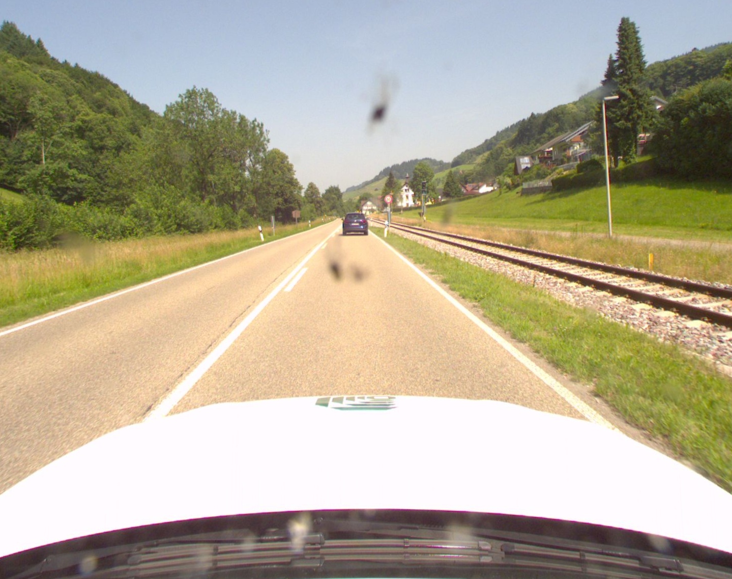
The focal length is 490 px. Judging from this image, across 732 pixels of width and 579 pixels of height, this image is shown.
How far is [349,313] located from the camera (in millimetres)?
7873

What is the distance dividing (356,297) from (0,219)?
2823 centimetres

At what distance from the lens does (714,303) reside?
9.16 metres

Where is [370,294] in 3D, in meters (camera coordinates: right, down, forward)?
(0.05, 0.05, 9.55)

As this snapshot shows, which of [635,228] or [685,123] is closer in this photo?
[635,228]

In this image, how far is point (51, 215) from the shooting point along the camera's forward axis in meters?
30.0

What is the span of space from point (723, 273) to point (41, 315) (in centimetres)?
1454

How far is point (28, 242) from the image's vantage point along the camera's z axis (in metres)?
29.4

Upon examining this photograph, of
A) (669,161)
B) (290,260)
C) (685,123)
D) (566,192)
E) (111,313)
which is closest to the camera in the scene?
(111,313)

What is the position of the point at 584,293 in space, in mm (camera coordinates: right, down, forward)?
(4457, 36, 10464)

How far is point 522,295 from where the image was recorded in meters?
9.13

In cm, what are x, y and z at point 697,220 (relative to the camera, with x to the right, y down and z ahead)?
(1931, -407, 2938)

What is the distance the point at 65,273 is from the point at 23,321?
137 inches

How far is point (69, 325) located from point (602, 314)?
8259 mm

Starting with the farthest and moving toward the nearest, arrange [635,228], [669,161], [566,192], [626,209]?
[566,192] → [669,161] → [626,209] → [635,228]

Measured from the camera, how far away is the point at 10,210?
28.0 metres

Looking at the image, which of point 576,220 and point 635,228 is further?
point 576,220

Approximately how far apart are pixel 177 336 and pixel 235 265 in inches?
394

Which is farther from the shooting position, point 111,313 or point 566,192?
point 566,192

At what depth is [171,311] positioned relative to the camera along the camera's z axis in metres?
8.25

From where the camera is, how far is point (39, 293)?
31.8 feet

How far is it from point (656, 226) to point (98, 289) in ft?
103

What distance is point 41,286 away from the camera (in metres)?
9.92
